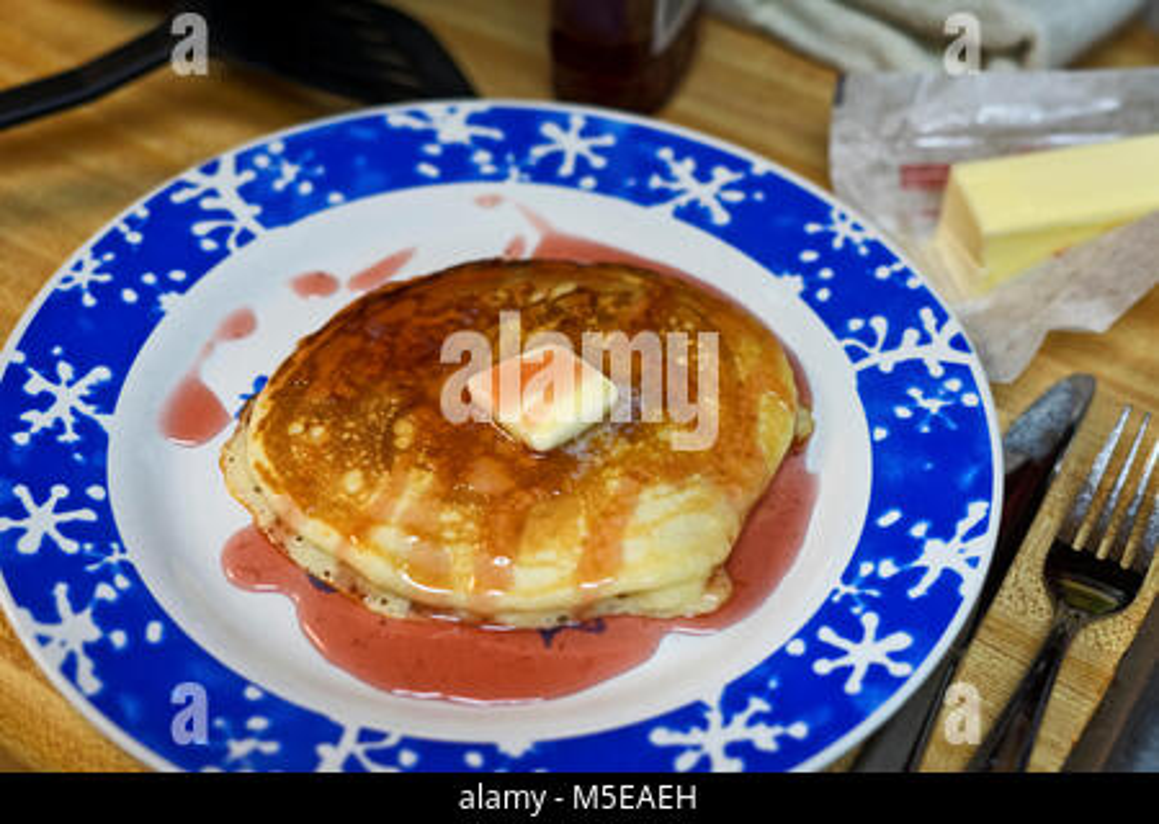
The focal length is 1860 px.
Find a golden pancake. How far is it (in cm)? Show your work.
Position in the image: (490, 487)
Endpoints: (222, 462), (789, 446)
Span in pixels = sqrt((789 - 222)^2 + (462 - 446)^2) = 567 px
Physical span: about 14.1 cm
Depth = focal length * physical span / span in pixels = 1860 * 14.1 / 567 = 46.3 cm
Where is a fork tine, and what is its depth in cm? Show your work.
Position in the image: (1093, 482)
Endpoints: (1064, 542), (1129, 405)
Span in pixels = sqrt((1129 - 1064)^2 + (542 - 405)^2) = 152 px
Physical span: about 3.8 cm
Depth = focal length * physical span / span in pixels = 1860 * 3.8 / 152 = 46.5 cm
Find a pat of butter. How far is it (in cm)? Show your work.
Position in the image: (544, 395)
Endpoints: (467, 390), (616, 397)
Span in pixels = sqrt((616 - 467)^2 + (397 - 390)^2) = 149 px
Physical span: about 3.7 cm
Depth = focal length * physical span / span in pixels = 1860 * 3.7 / 149 = 46.2 cm
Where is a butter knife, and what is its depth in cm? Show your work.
Position in the image: (1021, 508)
Endpoints: (887, 771), (1077, 374)
Span in pixels = sqrt((1077 - 887)^2 + (771 - 374)^2) = 440 px
Physical span: about 11.5 cm
Depth = focal length * physical span / span in pixels = 1860 * 11.5 / 440 = 48.6 cm
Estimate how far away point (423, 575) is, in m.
0.449
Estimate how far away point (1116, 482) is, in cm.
48.1
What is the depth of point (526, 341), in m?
0.489
